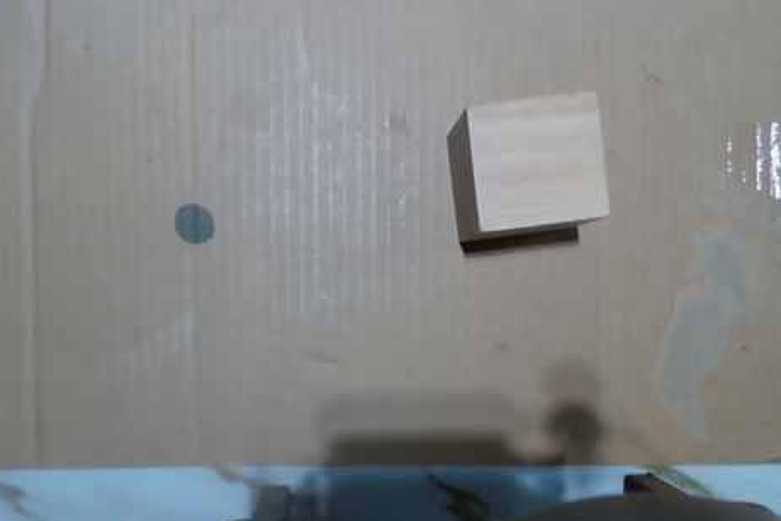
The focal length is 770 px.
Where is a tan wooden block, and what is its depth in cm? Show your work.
Position in the image: (523, 143)
Edges: (453, 175), (602, 155)
Size in the image = sqrt((602 - 453)**2 + (175 - 155)**2) = 150 px
True size ~ 7.2 cm
Distance = focal length * true size / size in the image = 770 * 7.2 / 150 = 37.0 cm
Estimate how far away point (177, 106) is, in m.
0.42
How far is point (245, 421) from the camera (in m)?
0.42
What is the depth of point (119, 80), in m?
0.42
